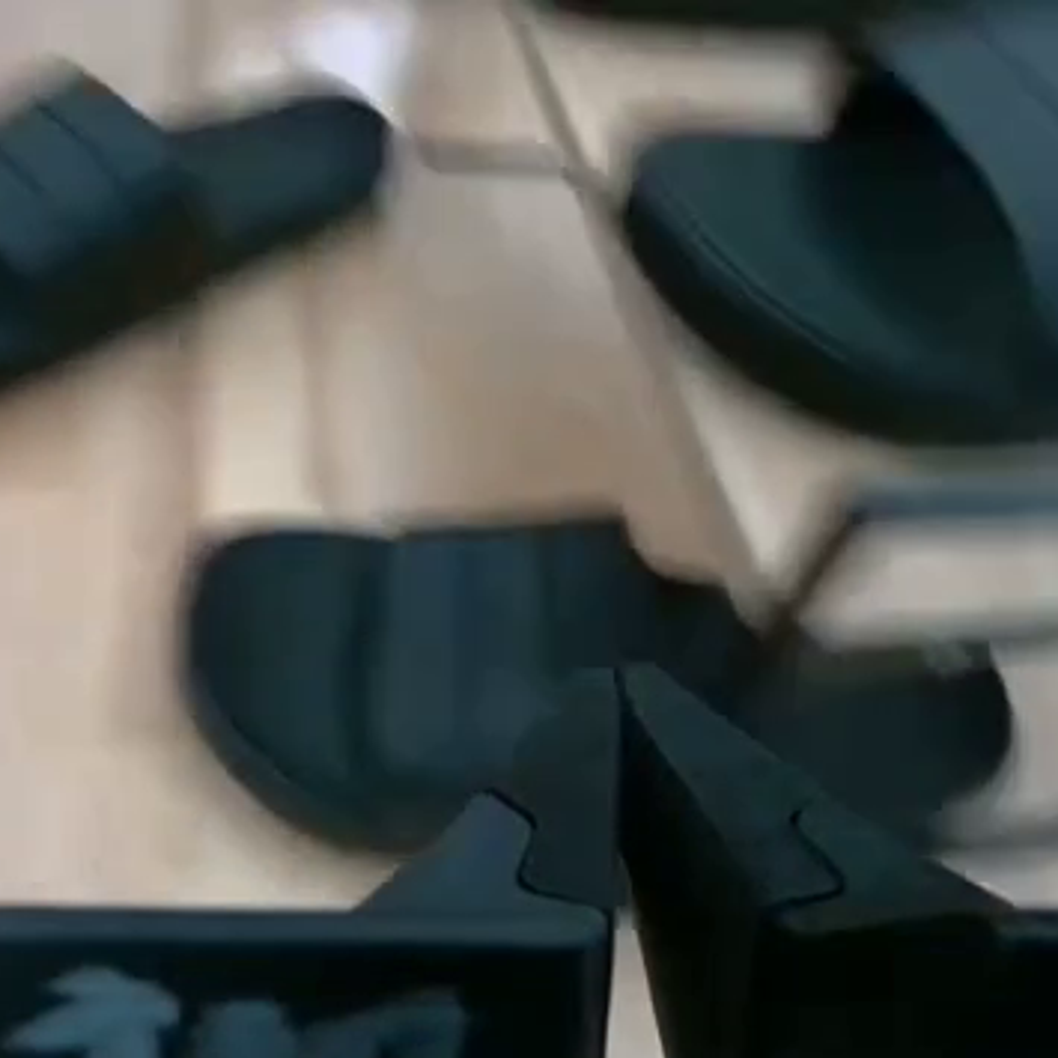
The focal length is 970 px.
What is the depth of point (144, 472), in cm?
34.7
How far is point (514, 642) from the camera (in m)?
0.264
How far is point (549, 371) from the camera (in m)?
0.419
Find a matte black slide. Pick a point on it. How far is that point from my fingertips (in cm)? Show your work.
Where the fingertips would meet: at (614, 706), depth ≈ 10.9 cm
Matte black slide: at (90, 210), depth ≈ 34.6 cm
Ahead = object depth − fingertip depth = 34.6 − 10.9 = 23.7 cm
Right of the fingertips ≈ -16.5 cm
Down from the fingertips ≈ -13.7 cm
Total distance = √(ahead² + right² + down²) = √(23.7² + (-16.5)² + (-13.7)²) = 32.0 cm
